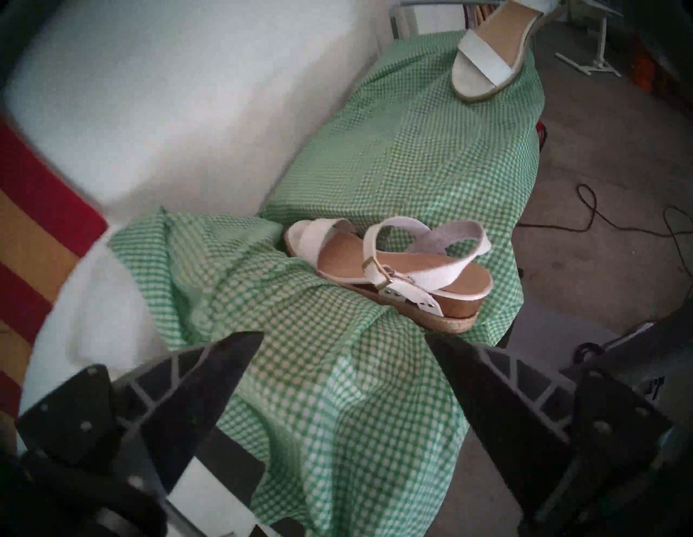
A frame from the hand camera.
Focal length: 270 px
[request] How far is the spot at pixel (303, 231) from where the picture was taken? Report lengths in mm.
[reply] approx. 330mm
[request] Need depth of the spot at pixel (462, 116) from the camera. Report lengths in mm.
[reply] approx. 329mm
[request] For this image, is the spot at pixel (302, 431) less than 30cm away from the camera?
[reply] yes
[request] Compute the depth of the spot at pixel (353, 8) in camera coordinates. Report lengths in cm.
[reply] approx. 44.7cm
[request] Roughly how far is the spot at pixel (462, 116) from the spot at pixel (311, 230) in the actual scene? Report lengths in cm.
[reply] approx. 25.3cm
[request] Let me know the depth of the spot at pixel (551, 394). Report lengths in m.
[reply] approx. 0.060m
